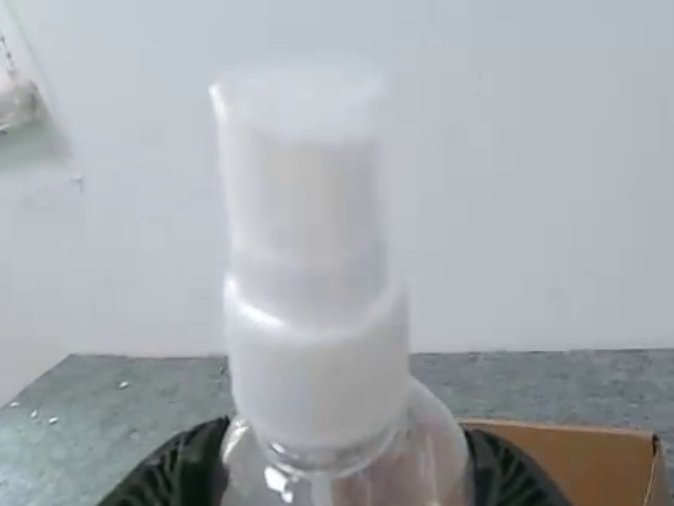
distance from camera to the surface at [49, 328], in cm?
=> 83.3 cm
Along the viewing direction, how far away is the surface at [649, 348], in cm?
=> 49.8 cm
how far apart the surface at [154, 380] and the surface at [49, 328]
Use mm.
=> 208 mm
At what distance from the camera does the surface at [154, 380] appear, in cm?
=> 69.7 cm
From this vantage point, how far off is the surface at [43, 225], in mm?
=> 758 mm
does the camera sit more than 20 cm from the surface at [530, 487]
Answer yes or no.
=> no
